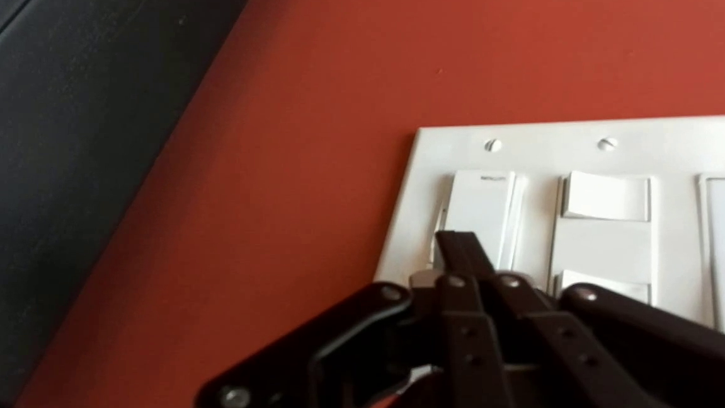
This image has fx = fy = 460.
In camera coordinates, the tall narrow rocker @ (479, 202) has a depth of 18 cm.
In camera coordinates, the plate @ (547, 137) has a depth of 18 cm.
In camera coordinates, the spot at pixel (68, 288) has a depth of 22 cm.
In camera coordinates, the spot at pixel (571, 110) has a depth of 19 cm.
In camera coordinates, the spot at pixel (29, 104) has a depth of 20 cm.
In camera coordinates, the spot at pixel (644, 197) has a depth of 16 cm.
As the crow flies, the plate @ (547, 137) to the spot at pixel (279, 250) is 13 cm.
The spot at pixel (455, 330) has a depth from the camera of 10 cm.
